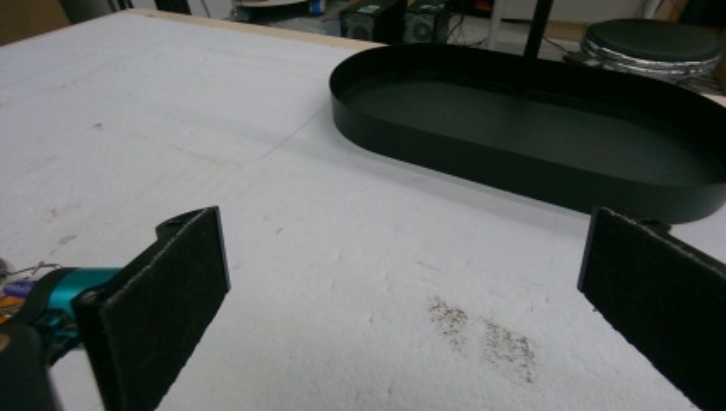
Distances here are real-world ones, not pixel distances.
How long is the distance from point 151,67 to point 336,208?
1.062 feet

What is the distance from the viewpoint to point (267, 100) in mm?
347

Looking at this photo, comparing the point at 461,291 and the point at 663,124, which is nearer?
the point at 461,291

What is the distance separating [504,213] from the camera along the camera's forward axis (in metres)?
0.23

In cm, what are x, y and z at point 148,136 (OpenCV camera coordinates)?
(-17.9, -5.7, 30.8)

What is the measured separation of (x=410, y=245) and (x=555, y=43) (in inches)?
95.88

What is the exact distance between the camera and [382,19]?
1.56 meters

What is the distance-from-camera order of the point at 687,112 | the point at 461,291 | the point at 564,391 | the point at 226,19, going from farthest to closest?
the point at 226,19, the point at 687,112, the point at 461,291, the point at 564,391

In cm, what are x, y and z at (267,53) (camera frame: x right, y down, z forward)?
(-11.1, -17.7, 43.5)

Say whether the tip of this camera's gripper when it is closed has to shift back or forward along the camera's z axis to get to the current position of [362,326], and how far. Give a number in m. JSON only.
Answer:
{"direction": "forward", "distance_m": 0.065}

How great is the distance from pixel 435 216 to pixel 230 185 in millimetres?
141

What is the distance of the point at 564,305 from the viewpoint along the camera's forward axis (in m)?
0.18

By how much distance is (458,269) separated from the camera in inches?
7.92

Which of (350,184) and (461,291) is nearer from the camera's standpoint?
(461,291)

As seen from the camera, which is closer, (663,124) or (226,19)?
(663,124)

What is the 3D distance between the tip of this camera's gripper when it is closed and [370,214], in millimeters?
122

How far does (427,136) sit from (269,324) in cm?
15.3

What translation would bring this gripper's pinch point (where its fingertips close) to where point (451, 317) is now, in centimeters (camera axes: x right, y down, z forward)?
(3.4, 4.8, 6.7)

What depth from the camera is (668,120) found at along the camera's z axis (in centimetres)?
29.8

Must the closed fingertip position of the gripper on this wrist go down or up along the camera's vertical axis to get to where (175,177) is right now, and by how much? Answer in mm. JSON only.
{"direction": "up", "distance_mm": 27}

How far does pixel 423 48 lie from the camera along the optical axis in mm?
362

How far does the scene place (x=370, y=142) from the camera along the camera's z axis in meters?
0.28

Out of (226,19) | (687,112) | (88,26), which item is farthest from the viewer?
(226,19)

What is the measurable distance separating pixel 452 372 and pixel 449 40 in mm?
2237

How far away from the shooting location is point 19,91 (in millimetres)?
377

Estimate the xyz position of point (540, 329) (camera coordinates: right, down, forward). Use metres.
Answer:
(0.083, 0.059, 0.174)

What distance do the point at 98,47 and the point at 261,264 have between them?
1.495 feet
